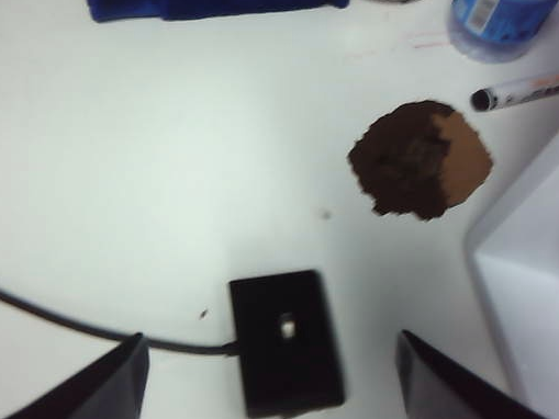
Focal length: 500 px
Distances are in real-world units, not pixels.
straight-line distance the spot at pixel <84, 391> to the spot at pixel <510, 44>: 38.4 centimetres
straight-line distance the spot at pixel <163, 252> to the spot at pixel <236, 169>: 7.4 centimetres
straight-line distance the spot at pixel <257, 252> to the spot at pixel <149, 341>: 8.0 centimetres
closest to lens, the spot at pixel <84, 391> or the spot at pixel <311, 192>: the spot at pixel <84, 391>
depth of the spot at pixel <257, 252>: 30.3 centimetres
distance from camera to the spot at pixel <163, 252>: 30.0 centimetres
